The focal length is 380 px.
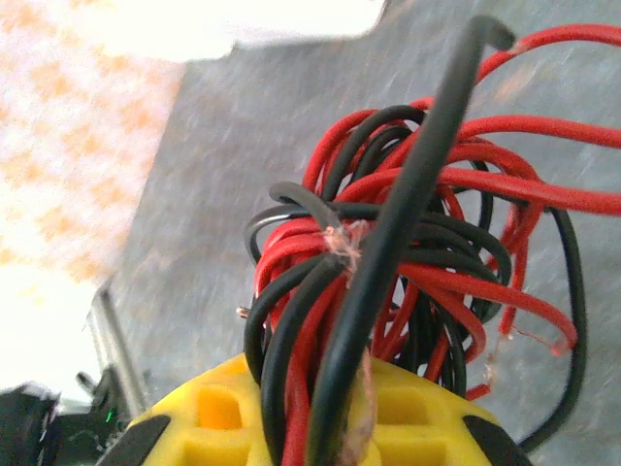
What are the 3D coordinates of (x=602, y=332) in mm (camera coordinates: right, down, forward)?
(103, 37, 135)

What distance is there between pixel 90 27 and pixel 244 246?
489 mm

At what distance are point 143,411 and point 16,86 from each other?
19.39 inches

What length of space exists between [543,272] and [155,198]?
0.519 meters

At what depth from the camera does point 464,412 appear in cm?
6.4

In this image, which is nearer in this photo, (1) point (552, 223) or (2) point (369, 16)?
(1) point (552, 223)

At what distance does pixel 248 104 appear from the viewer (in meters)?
0.394

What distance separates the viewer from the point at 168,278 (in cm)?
44.8

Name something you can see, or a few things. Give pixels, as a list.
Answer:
- cables [408, 262]

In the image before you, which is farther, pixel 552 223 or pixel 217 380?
pixel 552 223

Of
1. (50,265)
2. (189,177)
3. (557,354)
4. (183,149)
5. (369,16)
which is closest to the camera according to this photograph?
(557,354)

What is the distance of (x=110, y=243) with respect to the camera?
68.1 cm

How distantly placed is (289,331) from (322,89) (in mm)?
270

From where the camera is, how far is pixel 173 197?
0.497m

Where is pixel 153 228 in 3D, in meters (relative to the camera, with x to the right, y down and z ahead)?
(-0.225, -0.002, 0.530)

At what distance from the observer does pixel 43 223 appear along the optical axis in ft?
2.012

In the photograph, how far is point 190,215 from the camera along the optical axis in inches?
17.36

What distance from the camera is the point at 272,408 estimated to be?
62 mm
